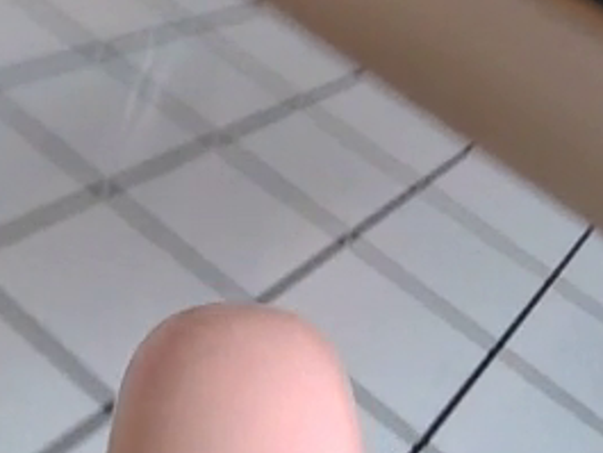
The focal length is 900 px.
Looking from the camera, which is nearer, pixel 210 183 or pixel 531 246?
pixel 210 183

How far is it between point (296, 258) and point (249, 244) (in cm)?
2.7

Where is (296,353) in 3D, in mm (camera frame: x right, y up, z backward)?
(0, -10, -71)

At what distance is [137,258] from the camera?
42.8 centimetres

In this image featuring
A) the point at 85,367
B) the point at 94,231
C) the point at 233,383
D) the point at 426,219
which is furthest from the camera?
the point at 426,219

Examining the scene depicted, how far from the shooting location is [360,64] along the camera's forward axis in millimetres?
768

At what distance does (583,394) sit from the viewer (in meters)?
0.489

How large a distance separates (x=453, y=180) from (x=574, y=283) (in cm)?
10.3

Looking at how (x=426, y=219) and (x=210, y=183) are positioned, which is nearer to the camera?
(x=210, y=183)

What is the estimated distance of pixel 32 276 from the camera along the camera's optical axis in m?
0.390

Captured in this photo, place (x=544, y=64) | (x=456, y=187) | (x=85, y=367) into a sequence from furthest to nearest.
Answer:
(x=544, y=64)
(x=456, y=187)
(x=85, y=367)

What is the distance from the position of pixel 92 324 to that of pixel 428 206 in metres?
0.263

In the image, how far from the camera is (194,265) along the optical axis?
441mm

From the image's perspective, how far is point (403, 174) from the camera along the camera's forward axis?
1.953 feet

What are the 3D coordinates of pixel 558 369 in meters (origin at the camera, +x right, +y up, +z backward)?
(0.137, -0.077, -0.497)

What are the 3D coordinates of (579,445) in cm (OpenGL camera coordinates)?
(13.6, -10.8, -45.5)

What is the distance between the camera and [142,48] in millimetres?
587

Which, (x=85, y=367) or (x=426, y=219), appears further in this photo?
(x=426, y=219)

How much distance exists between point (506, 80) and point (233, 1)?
0.725 ft

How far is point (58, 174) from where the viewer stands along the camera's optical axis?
451mm

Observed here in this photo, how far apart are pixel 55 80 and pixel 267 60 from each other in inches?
6.97

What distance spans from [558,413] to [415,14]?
38.0cm

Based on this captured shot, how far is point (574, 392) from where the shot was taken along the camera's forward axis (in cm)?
48.6
